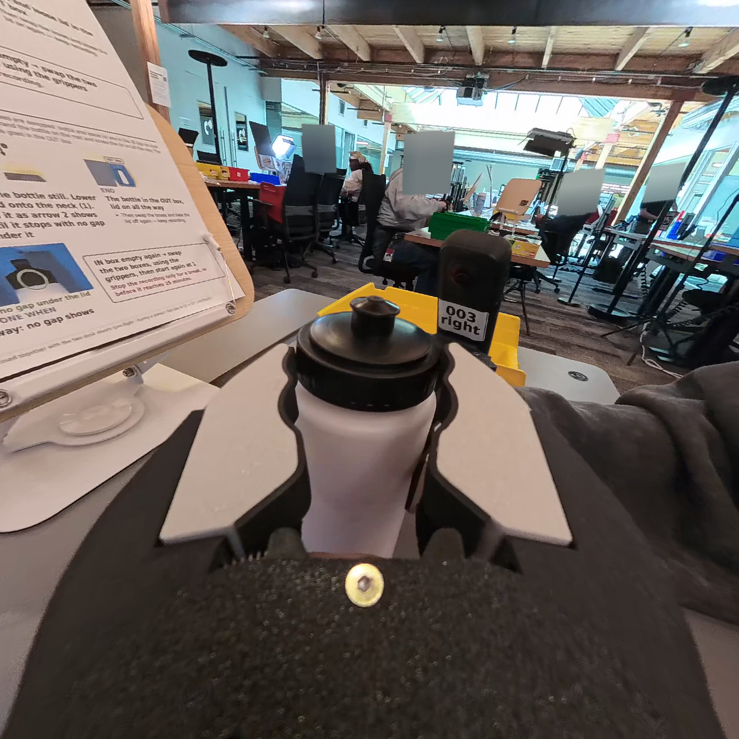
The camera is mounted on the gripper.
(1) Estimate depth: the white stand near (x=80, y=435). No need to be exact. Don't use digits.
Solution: three hundred nineteen millimetres
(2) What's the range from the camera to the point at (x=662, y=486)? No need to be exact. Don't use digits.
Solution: three hundred millimetres
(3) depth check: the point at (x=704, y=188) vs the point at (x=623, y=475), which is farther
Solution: the point at (x=704, y=188)
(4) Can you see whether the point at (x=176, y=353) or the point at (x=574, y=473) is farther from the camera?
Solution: the point at (x=176, y=353)
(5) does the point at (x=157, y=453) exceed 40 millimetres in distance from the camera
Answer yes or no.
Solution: yes
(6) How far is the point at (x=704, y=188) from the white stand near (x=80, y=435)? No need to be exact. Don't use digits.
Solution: seven thousand four hundred thirty-five millimetres
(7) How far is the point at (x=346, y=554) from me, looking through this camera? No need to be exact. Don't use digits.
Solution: one hundred fifty-two millimetres
